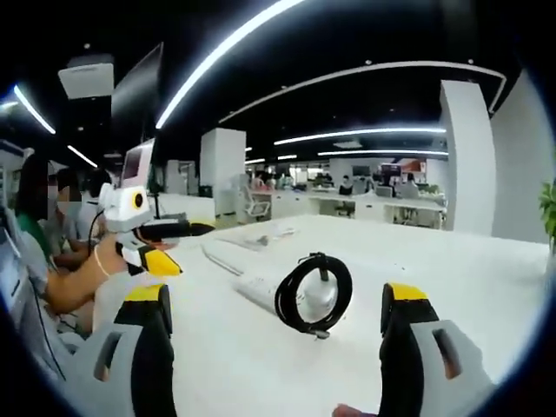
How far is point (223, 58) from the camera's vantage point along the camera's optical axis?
2043 mm

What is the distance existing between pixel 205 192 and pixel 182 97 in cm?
267.9

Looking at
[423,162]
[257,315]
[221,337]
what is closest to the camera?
[221,337]

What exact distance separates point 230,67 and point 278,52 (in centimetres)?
86.4

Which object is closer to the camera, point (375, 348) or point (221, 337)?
point (375, 348)

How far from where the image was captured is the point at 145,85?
492 millimetres

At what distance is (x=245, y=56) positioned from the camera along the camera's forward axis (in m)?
2.04

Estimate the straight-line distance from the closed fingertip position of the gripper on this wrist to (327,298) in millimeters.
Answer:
99

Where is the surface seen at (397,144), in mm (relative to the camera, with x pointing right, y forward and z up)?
(3311, 4026, 1741)

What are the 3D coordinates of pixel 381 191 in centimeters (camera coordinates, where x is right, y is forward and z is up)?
(197.3, 304.0, 31.1)

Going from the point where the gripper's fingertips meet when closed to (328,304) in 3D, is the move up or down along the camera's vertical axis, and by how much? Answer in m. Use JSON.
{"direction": "down", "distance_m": 0.062}

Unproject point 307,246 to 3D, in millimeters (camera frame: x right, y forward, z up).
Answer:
(100, 591, -126)

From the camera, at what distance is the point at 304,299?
26.0cm

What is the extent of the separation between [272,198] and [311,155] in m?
2.70

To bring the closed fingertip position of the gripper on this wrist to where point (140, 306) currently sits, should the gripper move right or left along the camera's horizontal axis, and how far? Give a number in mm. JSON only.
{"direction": "left", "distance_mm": 87}

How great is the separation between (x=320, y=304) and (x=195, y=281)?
11.14 inches

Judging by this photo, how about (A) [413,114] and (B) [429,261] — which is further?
(A) [413,114]

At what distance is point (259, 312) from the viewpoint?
266 millimetres

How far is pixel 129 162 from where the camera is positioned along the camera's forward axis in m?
0.76

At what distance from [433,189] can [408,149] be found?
4.274ft

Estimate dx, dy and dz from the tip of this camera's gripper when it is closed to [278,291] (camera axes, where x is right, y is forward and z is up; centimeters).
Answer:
(-0.9, 4.5, -2.9)

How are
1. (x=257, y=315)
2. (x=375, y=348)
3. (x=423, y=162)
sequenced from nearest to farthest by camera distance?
1. (x=375, y=348)
2. (x=257, y=315)
3. (x=423, y=162)

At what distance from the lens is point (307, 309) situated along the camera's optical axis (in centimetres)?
23.5

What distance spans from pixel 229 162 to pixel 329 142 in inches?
114.96

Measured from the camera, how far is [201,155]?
486.0 centimetres

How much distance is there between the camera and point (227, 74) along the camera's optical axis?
8.175 feet

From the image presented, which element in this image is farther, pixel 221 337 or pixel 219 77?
pixel 219 77
